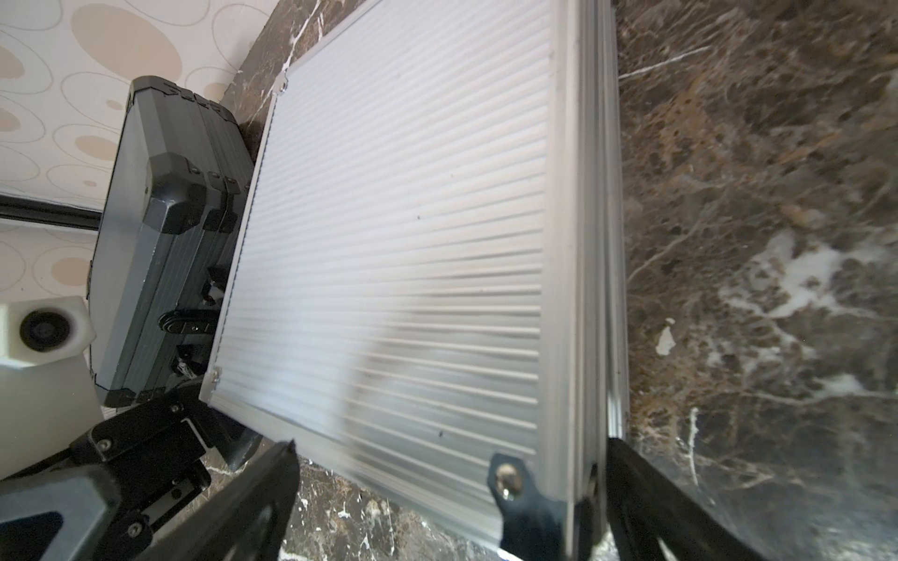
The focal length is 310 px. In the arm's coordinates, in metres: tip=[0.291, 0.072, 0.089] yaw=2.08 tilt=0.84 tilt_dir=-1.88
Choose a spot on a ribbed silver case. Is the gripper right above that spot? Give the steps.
Ribbed silver case: pixel (357, 269)
Spot straight below the gripper: (544, 401)
Error right in the image ~ -0.052 m
Error up in the image ~ 0.058 m
Image right, in the arm's axes = (cos(yaw), sin(yaw)) = (cos(2.08), sin(2.08)) = (-0.487, 0.873)
Image up, in the arm's axes = (-sin(yaw), cos(yaw)) = (-0.873, -0.487)
Move = error right * image right + error up * image up = -0.052 * (-0.487, 0.873) + 0.058 * (-0.873, -0.487) = (-0.025, -0.074) m
Goal = tip + move = (0.291, 0.072) + (-0.025, -0.074) = (0.266, -0.002) m
Distance to move = sqrt((-0.025)**2 + (-0.074)**2) = 0.078 m
Lined up (within 0.02 m)? 0.078 >= 0.02, so no
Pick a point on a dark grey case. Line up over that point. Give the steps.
Dark grey case: pixel (182, 172)
Spot straight below the gripper: (544, 401)
Error right in the image ~ -0.285 m
Error up in the image ~ 0.154 m
Image right, in the arm's axes = (cos(yaw), sin(yaw)) = (cos(2.08), sin(2.08)) = (-0.487, 0.873)
Image up, in the arm's axes = (-sin(yaw), cos(yaw)) = (-0.873, -0.487)
Move = error right * image right + error up * image up = -0.285 * (-0.487, 0.873) + 0.154 * (-0.873, -0.487) = (0.004, -0.324) m
Goal = tip + move = (0.291, 0.072) + (0.004, -0.324) = (0.295, -0.252) m
Distance to move = sqrt(0.004**2 + (-0.324)**2) = 0.324 m
Lined up to begin with (within 0.02 m)? 0.324 >= 0.02, so no
